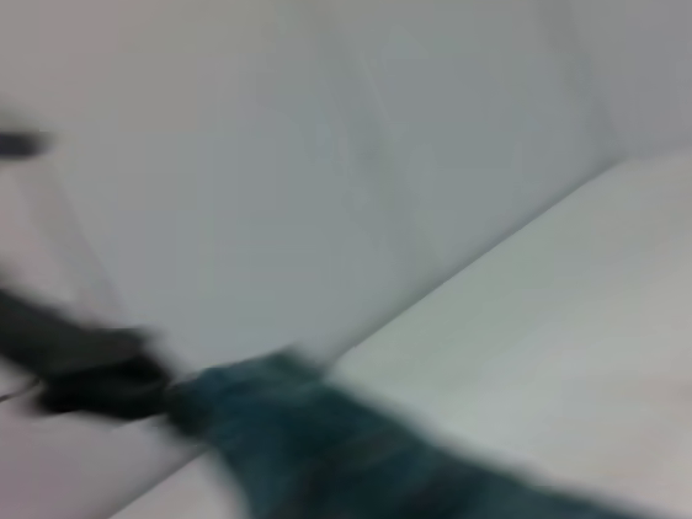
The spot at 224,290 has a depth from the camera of 34.9 in.
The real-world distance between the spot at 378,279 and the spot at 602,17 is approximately 18.3 in.
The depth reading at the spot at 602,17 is 39.7 in.
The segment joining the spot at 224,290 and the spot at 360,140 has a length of 10.2 in.
